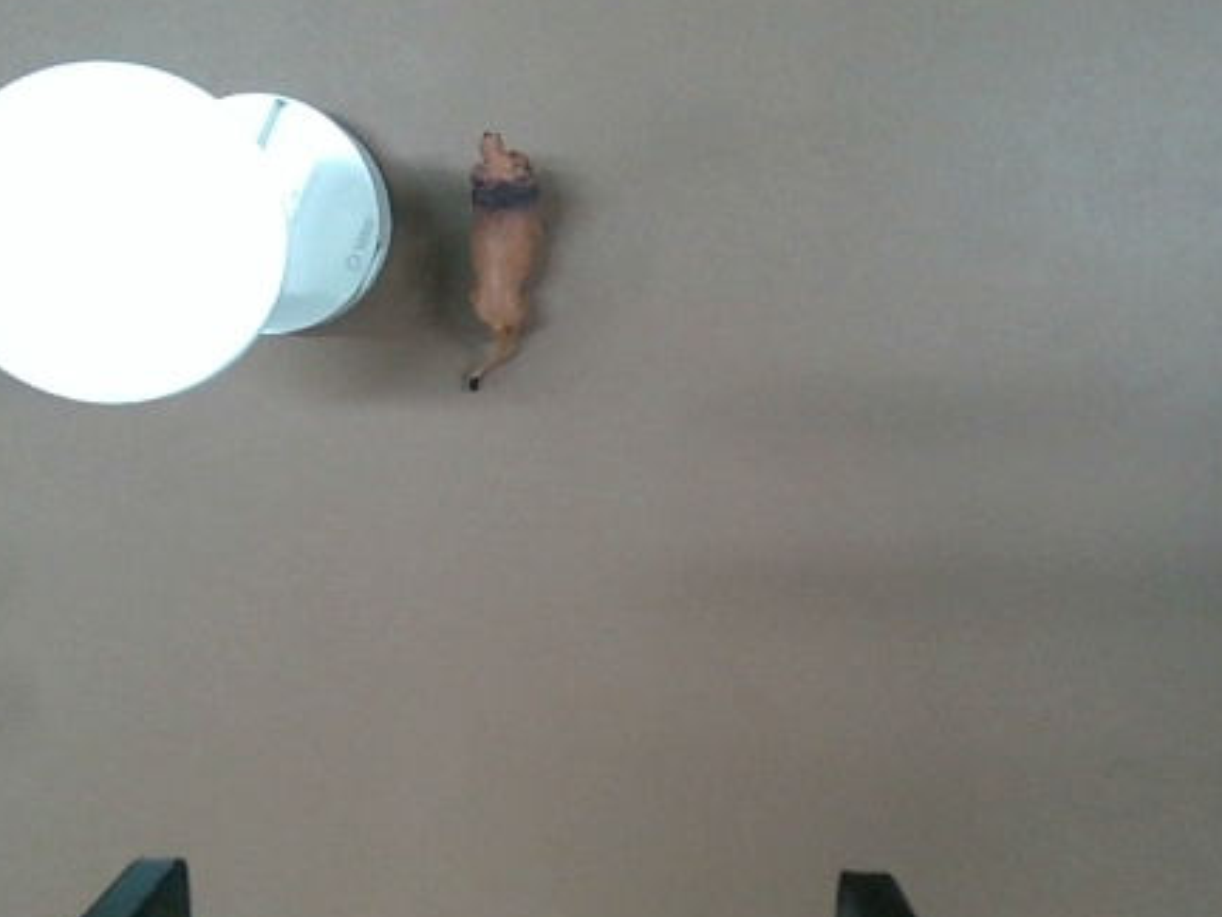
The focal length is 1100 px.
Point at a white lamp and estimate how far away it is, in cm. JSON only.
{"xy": [131, 225], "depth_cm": 36.7}
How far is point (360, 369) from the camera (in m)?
0.600
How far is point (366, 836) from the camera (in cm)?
66.1
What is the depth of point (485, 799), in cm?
65.6
